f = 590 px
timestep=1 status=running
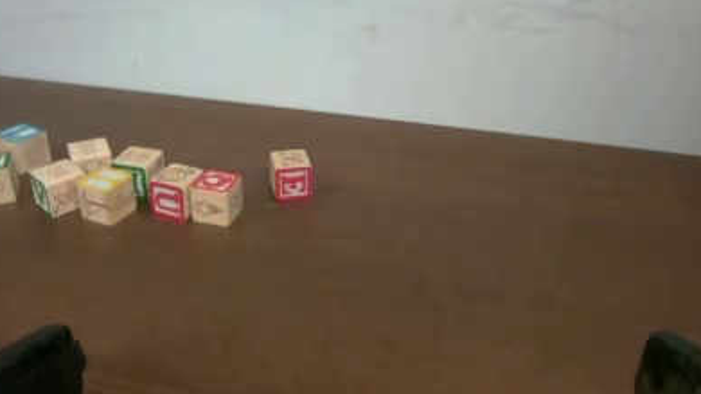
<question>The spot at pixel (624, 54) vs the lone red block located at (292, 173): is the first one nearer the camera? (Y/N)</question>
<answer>N</answer>
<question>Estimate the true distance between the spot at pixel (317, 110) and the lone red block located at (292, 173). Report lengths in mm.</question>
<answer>186</answer>
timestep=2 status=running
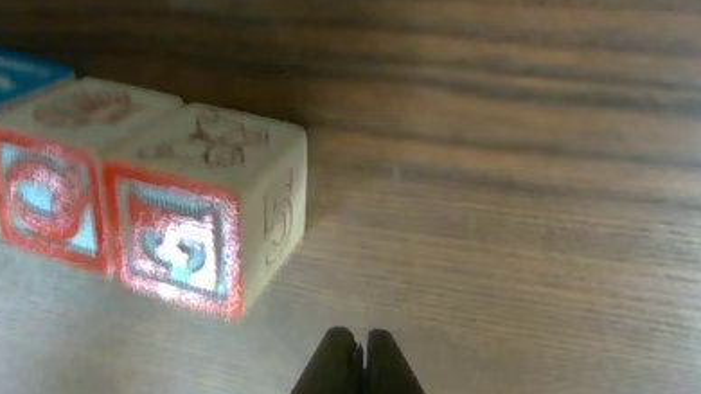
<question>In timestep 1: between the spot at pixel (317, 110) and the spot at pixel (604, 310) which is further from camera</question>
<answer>spot at pixel (317, 110)</answer>
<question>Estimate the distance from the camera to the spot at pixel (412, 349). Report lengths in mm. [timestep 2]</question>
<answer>146</answer>
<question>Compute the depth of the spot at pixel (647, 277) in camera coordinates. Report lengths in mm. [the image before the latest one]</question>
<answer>414</answer>
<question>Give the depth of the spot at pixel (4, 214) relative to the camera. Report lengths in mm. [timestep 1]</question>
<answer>441</answer>
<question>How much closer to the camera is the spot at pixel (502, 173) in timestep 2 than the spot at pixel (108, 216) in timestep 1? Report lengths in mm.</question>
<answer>316</answer>
